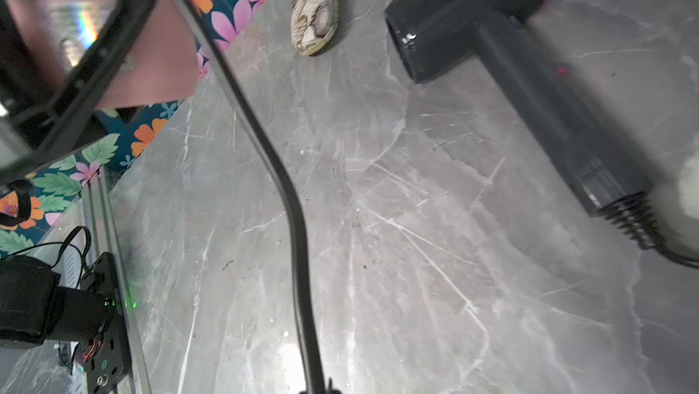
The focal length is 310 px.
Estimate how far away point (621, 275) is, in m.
0.20
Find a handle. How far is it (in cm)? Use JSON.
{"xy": [591, 158], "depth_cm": 19.5}
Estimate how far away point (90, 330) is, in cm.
41.4
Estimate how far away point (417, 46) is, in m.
0.27
